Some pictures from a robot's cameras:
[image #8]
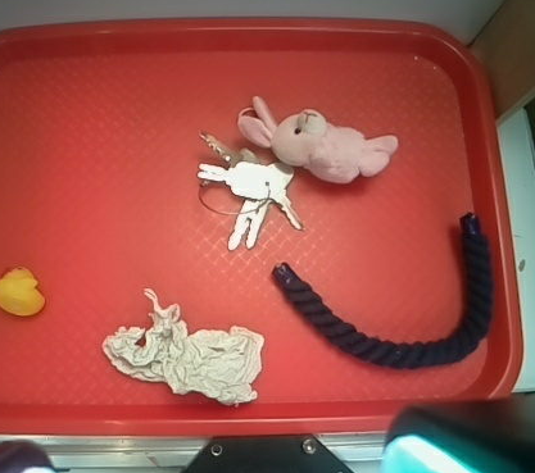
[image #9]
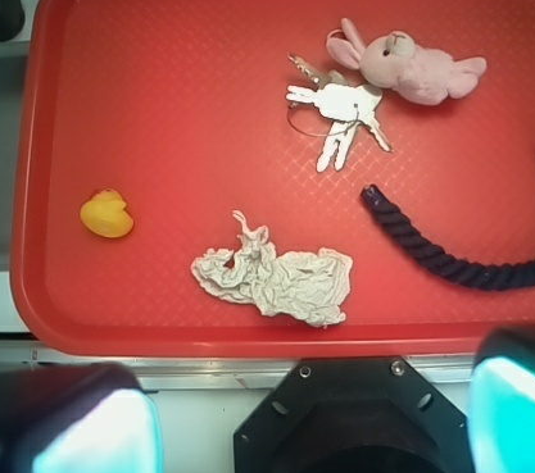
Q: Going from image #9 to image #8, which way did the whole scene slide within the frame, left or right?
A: left
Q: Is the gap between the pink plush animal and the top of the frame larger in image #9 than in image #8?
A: no
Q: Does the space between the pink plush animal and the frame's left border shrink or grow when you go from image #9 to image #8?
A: shrink
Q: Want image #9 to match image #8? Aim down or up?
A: up
